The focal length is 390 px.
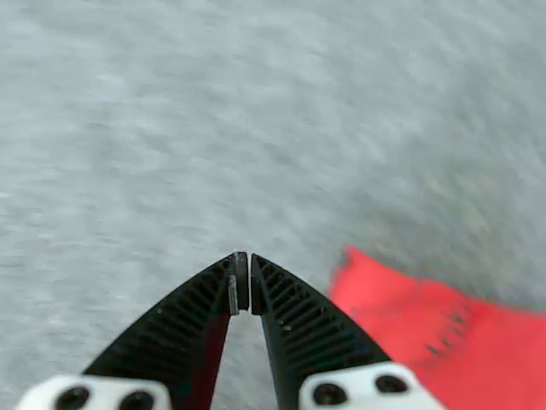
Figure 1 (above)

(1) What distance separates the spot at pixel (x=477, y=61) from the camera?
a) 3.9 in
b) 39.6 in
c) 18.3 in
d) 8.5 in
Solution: d) 8.5 in
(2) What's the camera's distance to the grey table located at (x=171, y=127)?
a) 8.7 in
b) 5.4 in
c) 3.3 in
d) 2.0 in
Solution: a) 8.7 in
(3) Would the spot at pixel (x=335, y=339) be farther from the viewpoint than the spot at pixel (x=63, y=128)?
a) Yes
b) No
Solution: b) No
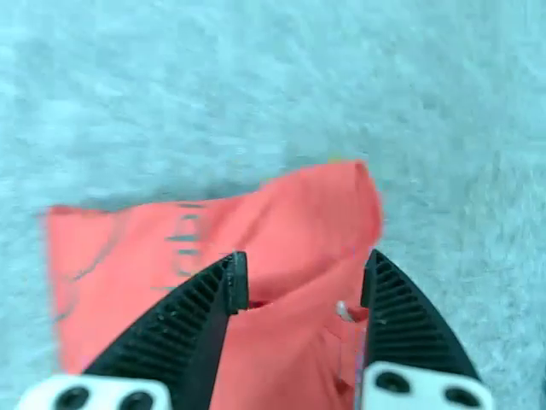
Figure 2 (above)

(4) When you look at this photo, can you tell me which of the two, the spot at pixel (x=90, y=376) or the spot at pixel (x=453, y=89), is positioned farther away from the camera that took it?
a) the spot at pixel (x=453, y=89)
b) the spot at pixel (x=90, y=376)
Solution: a) the spot at pixel (x=453, y=89)
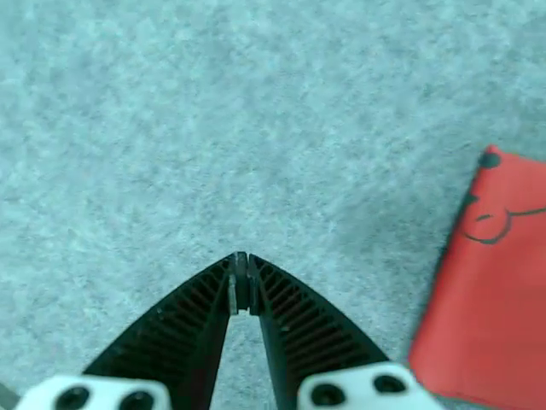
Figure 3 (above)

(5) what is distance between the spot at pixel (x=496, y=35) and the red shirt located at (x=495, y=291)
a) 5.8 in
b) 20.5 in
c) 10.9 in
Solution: a) 5.8 in
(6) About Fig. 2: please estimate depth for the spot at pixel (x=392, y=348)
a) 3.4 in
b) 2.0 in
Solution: a) 3.4 in
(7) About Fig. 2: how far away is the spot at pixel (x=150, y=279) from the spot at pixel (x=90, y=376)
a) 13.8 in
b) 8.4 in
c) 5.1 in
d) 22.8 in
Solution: c) 5.1 in
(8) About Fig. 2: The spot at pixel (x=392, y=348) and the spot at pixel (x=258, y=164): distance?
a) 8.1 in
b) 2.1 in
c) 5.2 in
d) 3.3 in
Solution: c) 5.2 in
